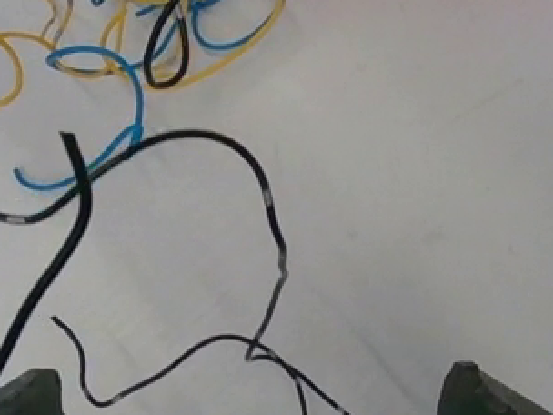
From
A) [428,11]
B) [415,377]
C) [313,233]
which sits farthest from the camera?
[428,11]

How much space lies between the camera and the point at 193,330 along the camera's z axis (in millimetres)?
254

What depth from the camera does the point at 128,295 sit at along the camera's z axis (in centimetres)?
26.2

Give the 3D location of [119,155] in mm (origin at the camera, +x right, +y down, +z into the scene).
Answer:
(-56, -18, 281)

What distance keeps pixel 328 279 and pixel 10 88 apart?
0.466ft

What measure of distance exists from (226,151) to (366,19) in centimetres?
6.8

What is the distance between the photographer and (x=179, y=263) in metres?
0.26

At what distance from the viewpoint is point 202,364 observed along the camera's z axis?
25.0 cm

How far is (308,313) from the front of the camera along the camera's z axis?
250mm

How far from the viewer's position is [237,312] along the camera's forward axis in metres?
0.25

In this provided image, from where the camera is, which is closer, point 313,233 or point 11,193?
point 313,233

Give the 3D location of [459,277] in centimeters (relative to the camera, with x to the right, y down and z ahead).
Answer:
(5.7, 2.2, 24.7)

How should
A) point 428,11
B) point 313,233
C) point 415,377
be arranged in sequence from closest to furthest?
point 415,377
point 313,233
point 428,11

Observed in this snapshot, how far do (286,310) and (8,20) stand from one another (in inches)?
6.31

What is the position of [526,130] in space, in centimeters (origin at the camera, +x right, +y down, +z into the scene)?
(8.1, -2.4, 26.0)

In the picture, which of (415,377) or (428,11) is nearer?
(415,377)

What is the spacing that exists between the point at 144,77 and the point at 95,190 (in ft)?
0.15

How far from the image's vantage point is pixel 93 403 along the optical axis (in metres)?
0.25

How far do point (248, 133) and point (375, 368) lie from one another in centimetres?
9.2

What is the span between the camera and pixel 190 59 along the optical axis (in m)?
0.29

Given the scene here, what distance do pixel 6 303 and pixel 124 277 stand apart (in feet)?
0.14

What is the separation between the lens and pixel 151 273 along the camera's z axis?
0.26 metres

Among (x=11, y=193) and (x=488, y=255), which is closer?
(x=488, y=255)
